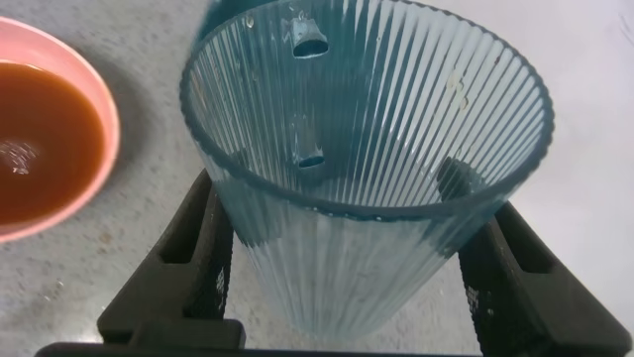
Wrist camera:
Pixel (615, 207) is 149 mm above the table.
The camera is 333 mm above the table.
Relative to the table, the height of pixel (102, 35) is 0 mm.
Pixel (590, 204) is 128 mm above the table.
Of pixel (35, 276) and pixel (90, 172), pixel (35, 276) is lower.
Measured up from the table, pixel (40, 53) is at 59 mm.
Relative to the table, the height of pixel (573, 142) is 152 mm.
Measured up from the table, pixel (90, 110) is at 39 mm.
